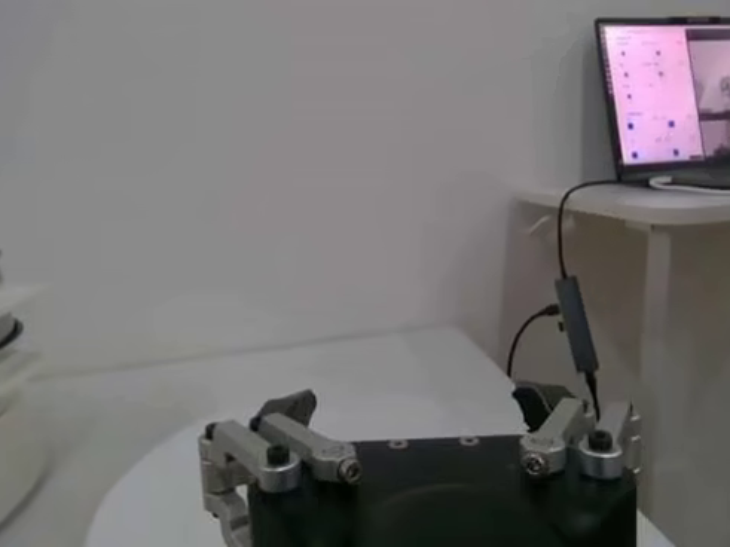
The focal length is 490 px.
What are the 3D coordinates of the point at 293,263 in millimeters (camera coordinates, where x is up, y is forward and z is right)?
(15, 768, -109)

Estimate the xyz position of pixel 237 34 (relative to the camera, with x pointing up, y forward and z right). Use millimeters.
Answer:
(321, 675, -172)

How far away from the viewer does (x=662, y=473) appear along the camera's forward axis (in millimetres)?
737

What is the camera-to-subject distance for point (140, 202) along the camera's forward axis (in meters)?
0.707

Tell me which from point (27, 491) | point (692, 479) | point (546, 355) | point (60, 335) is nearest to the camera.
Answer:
point (27, 491)

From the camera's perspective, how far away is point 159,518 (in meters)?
0.395

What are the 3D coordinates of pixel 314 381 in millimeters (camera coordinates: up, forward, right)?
(-142, 652, -66)

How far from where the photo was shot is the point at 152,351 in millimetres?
759

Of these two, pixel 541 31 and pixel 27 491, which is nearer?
pixel 27 491

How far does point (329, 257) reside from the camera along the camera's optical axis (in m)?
0.776

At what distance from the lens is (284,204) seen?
0.743m

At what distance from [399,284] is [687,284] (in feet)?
1.792

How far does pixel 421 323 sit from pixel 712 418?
0.667 meters

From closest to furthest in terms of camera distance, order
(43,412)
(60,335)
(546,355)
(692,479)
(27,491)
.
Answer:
(27,491), (43,412), (60,335), (546,355), (692,479)

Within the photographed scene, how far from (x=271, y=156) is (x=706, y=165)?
685 mm

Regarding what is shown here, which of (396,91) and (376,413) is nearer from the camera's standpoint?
(376,413)

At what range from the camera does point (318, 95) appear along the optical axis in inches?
28.16

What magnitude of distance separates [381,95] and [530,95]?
245 mm

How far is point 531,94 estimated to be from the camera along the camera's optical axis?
0.777 m

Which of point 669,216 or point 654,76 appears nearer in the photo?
point 669,216

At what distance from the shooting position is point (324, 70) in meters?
0.708

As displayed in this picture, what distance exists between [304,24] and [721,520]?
4.267 ft

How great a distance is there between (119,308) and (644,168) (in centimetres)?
81.8
